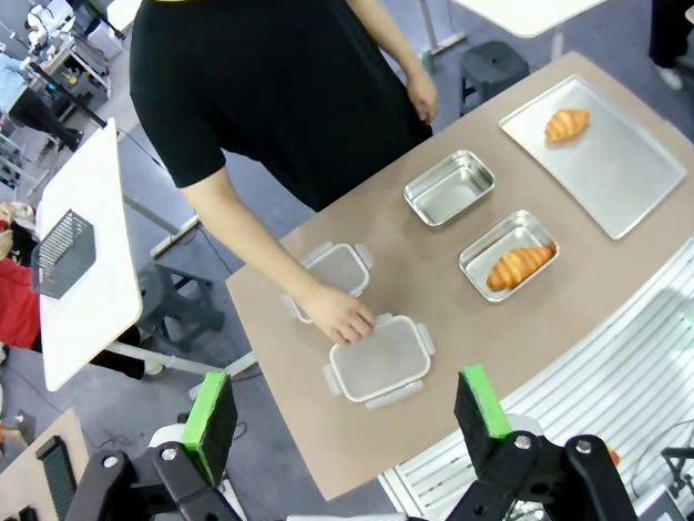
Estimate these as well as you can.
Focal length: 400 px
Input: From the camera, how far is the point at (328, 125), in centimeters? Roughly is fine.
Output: 84
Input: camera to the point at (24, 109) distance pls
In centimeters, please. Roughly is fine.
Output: 275
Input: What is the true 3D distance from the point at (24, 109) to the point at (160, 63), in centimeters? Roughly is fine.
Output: 365
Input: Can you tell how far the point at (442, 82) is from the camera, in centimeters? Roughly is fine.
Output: 216
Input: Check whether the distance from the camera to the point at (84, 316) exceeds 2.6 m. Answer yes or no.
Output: No
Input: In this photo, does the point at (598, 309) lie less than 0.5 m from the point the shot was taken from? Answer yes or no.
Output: No
